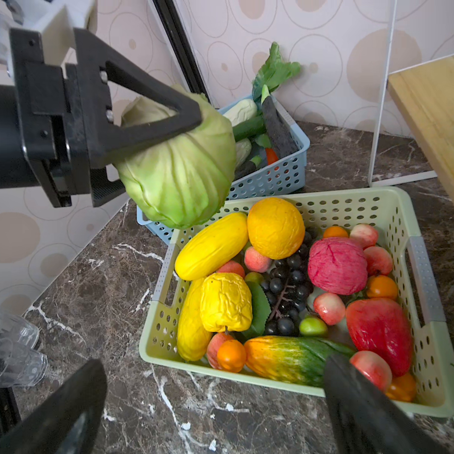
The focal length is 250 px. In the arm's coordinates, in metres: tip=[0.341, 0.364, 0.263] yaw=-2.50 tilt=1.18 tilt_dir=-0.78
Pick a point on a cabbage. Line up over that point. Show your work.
Cabbage: at (176, 177)
Going straight down, the gripper lands at: (293, 419)
Error right in the image ≈ -0.024 m
Error up in the image ≈ 0.110 m
Image right, in the arm's axes = (cos(yaw), sin(yaw)) = (cos(-2.50), sin(-2.50)) = (-0.801, -0.598)
Image up, in the arm's axes = (-sin(yaw), cos(yaw)) = (0.598, -0.801)
Move = error right × image right + error up × image up = -0.024 × (-0.801, -0.598) + 0.110 × (0.598, -0.801) = (0.085, -0.074) m
Goal = tip + move = (0.341, 0.364) + (0.085, -0.074) = (0.426, 0.290) m
Distance to move = √(0.085² + (-0.074)²) = 0.113 m
Lined up already (within 0.02 m)? 0.113 ≥ 0.02, so no
